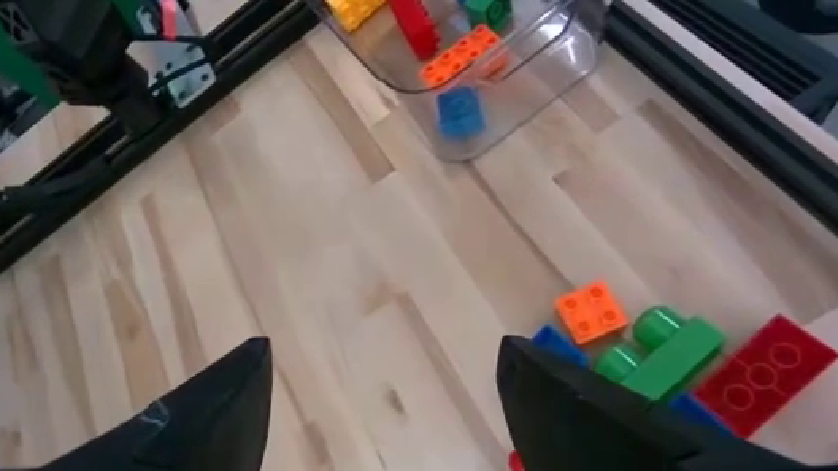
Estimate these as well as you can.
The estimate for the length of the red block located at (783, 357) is 0.06 m.
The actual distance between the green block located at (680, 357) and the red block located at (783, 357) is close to 0.05 m.
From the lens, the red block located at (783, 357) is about 0.27 m away.
